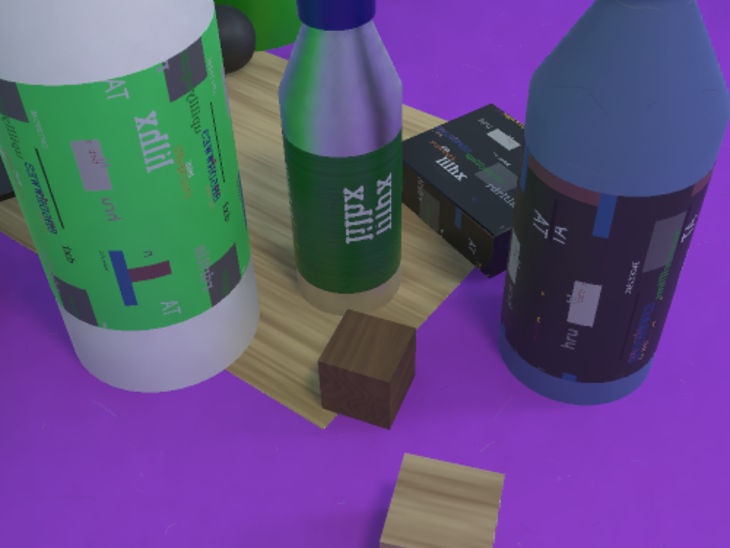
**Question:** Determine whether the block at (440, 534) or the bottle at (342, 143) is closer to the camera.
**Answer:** The block.

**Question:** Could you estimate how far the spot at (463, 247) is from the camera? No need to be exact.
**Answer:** 44 centimeters.

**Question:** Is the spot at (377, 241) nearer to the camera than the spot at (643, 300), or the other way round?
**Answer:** The spot at (643, 300).

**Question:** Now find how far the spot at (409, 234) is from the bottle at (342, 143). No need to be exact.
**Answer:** 12 centimeters.

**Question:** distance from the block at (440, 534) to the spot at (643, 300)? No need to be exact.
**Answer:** 12 centimeters.

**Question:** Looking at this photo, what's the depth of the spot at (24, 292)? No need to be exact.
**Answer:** 43 centimeters.

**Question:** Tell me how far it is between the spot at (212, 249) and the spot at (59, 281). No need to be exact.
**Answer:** 6 centimeters.

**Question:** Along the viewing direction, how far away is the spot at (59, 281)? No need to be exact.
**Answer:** 35 centimeters.

